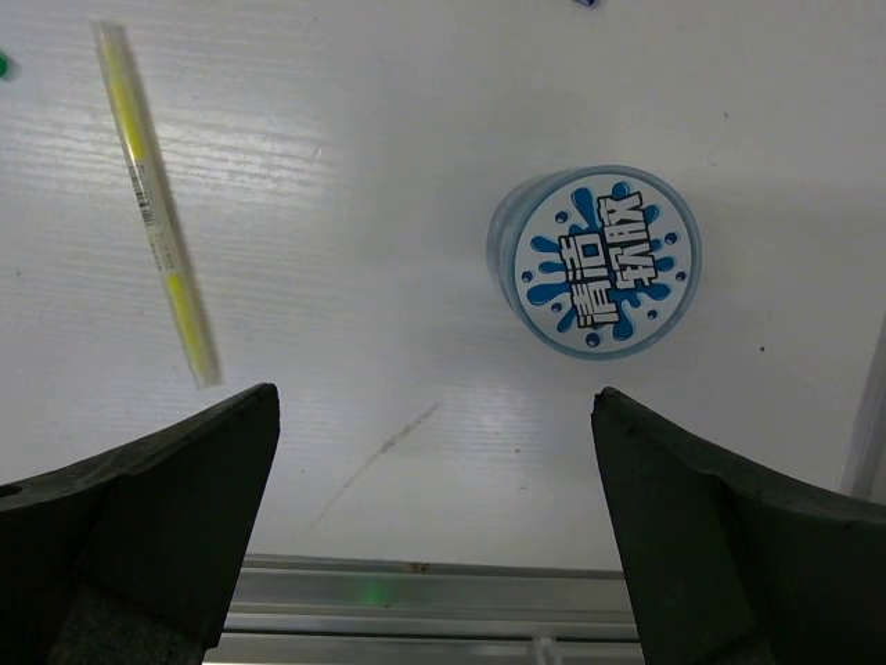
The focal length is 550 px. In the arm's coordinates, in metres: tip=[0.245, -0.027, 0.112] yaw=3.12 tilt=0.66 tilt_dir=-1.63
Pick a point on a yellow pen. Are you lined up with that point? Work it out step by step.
Yellow pen: pixel (125, 93)
Where the gripper would land, going straight down: (437, 324)
Offset right in the image ≈ -0.125 m
Offset up in the image ≈ 0.097 m
Image right, in the arm's axes = (cos(yaw), sin(yaw)) = (cos(3.12), sin(3.12)) = (-1.000, 0.022)
Image up, in the arm's axes = (-sin(yaw), cos(yaw)) = (-0.022, -1.000)
Move = offset right × image right + offset up × image up = -0.125 × (-1.000, 0.022) + 0.097 × (-0.022, -1.000) = (0.123, -0.100) m
Target = tip + move = (0.245, -0.027) + (0.123, -0.100) = (0.368, -0.127) m
Length of the move = √(0.123² + (-0.100)²) = 0.159 m
Lined up (within 0.02 m)? 0.159 ≥ 0.02, so no
